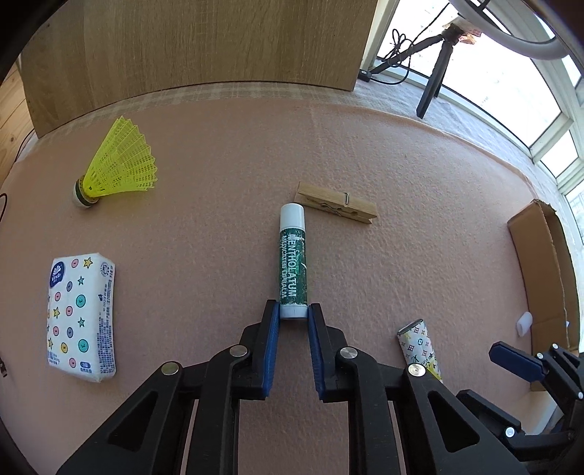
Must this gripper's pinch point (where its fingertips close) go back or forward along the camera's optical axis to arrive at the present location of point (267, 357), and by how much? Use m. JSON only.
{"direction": "back", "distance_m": 0.053}

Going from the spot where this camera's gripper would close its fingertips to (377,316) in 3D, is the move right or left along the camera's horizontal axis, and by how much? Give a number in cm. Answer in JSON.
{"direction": "right", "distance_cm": 5.5}

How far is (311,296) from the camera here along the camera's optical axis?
134 mm

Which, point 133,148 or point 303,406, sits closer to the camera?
point 303,406

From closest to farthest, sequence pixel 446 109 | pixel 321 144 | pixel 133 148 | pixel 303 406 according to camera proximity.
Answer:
pixel 303 406 → pixel 133 148 → pixel 321 144 → pixel 446 109

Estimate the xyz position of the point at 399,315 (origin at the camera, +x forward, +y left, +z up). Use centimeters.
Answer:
(13.8, -7.2, -4.5)

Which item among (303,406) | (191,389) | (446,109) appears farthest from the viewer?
(446,109)

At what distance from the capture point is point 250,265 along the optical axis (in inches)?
5.35

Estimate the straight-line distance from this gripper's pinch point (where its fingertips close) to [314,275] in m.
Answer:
0.024

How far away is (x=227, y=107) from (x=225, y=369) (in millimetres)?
232

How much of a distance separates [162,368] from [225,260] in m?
0.080

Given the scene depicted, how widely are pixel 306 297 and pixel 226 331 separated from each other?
0.050 meters

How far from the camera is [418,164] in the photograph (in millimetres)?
204

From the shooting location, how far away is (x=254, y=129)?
184mm

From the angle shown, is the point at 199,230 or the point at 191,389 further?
the point at 199,230

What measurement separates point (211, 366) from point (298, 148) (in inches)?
6.88

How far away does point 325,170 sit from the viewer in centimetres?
17.5

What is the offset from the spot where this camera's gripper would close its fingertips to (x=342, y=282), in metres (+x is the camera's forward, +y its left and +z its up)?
(0.010, -0.032, 0.013)

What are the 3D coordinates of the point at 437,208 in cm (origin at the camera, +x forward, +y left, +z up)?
(18.4, -13.9, 3.9)

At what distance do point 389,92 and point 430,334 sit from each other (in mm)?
356

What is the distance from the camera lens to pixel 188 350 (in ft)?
0.361

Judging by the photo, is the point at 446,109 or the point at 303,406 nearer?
the point at 303,406

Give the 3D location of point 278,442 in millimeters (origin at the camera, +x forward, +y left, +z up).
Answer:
(96, 9, -114)

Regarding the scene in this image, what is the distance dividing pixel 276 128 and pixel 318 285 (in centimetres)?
14.8

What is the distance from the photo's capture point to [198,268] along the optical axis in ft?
0.425

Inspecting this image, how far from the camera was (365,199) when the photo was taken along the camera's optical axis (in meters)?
0.170

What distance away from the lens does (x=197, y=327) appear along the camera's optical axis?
0.116 m
